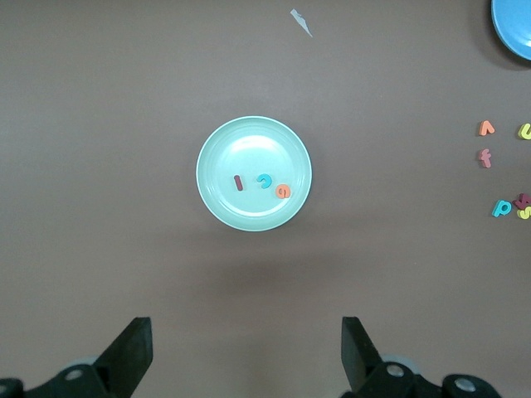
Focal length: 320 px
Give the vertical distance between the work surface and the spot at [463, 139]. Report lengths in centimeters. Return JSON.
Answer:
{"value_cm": 0.0}
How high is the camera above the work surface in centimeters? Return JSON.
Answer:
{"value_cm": 57.4}
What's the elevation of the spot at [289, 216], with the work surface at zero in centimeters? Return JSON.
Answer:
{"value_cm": 1.9}
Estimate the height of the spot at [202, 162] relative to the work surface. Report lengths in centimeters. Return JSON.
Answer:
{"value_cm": 2.0}
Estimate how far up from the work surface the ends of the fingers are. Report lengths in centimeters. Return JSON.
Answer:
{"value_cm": 42.1}
